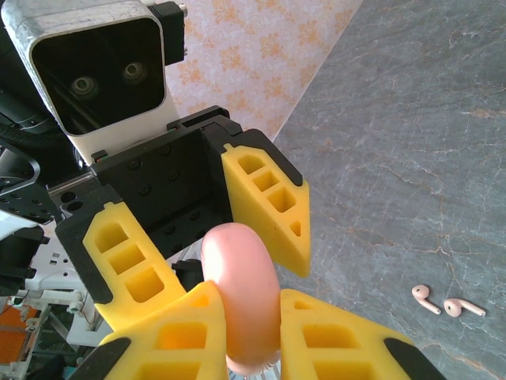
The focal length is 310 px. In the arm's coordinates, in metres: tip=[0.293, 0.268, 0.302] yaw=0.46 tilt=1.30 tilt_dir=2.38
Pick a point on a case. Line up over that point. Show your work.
Case: pixel (238, 277)
Spot straight below the gripper: (257, 303)
Error right in the image ~ 0.006 m (as if seen from straight overhead; perspective puts the point's pixel left of the landing spot)
Error up in the image ~ 0.004 m
Image right, in the arm's axes = (cos(yaw), sin(yaw)) = (cos(0.46), sin(0.46)) = (0.896, 0.444)
Image up, in the arm's axes = (-sin(yaw), cos(yaw)) = (-0.444, 0.896)
Move = error right * image right + error up * image up = 0.006 * (0.896, 0.444) + 0.004 * (-0.444, 0.896) = (0.004, 0.006) m
New position = tip + move = (0.293, 0.268) + (0.004, 0.006) = (0.297, 0.274) m
Length of the move = sqrt(0.004**2 + 0.006**2) = 0.007 m
Lined up to begin with (within 0.02 m)? 0.007 < 0.02, so yes
